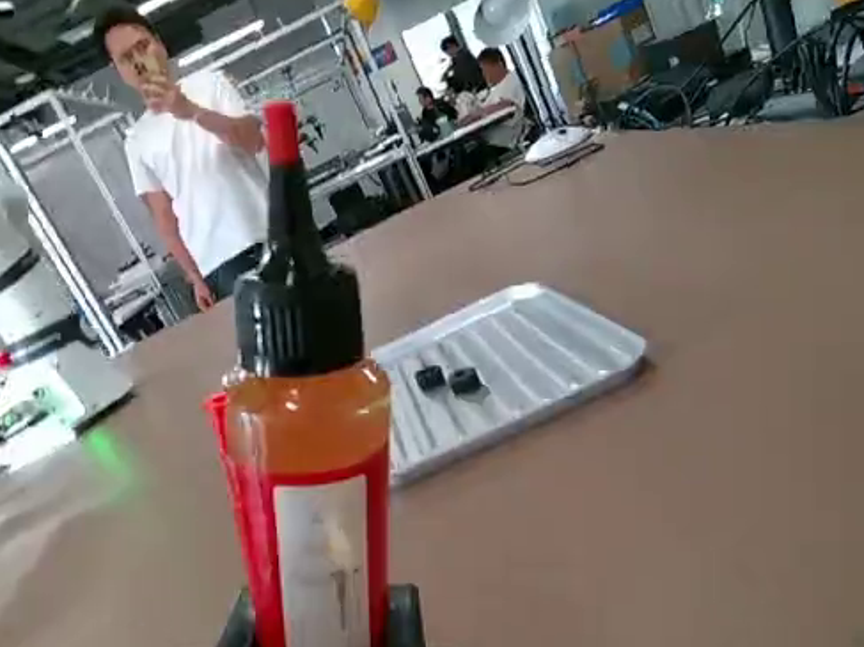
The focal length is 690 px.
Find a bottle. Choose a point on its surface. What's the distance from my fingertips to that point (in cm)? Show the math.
Where the fingertips would meet: pixel (333, 614), depth ≈ 15.6 cm
Bottle: pixel (304, 396), depth ≈ 11.2 cm
Ahead = object depth − fingertip depth = 11.2 − 15.6 = -4.4 cm
Right of the fingertips ≈ -0.2 cm
Down from the fingertips ≈ -5.1 cm
Straight-line distance = √(ahead² + right² + down²) = √((-4.4)² + (-0.2)² + (-5.1)²) = 6.7 cm
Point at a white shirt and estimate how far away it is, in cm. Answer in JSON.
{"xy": [213, 183], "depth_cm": 223.3}
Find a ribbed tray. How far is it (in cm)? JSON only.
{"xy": [549, 353], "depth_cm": 48.8}
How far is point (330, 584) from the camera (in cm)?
12.2
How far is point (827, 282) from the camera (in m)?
0.410
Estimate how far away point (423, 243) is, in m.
1.132
